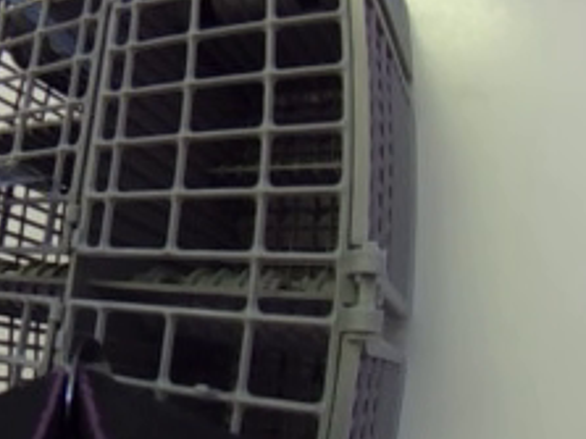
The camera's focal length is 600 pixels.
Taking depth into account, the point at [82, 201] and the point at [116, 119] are 24 millimetres apart.
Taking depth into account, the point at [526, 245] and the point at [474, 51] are 86 millimetres apart.
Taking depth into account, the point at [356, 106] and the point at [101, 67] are 73 millimetres apart.
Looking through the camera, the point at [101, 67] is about 156 millimetres away.
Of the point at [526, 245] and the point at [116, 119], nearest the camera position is the point at [116, 119].
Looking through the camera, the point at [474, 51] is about 251 millimetres away.
